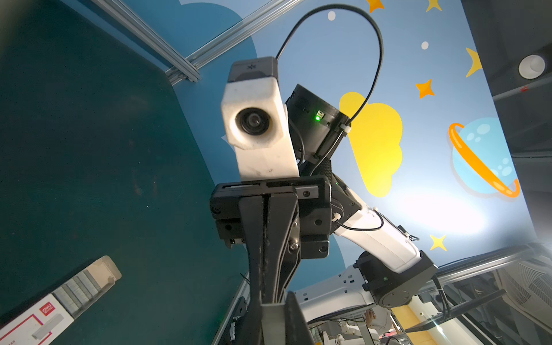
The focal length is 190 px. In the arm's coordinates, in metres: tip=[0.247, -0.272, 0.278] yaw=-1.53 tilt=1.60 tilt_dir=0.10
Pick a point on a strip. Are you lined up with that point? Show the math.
Strip: pixel (273, 319)
Spot straight below the gripper: below the picture
Offset right in the picture ≈ -0.008 m
Offset up in the picture ≈ -0.017 m (measured parallel to the ground, though from here the point appears above the landing spot)
Picture right, in the arm's axes = (cos(yaw), sin(yaw)) = (cos(-1.53), sin(-1.53)) = (0.041, -0.999)
Picture up, in the arm's axes = (-sin(yaw), cos(yaw)) = (0.999, 0.041)
Move = offset right × picture right + offset up × picture up = -0.008 × (0.041, -0.999) + (-0.017) × (0.999, 0.041) = (-0.017, 0.007) m
Goal = tip + move = (0.247, -0.272) + (-0.017, 0.007) = (0.230, -0.265) m
Distance to move = √((-0.017)² + 0.007²) = 0.018 m
Lined up (within 0.02 m)? 0.018 < 0.02, so yes
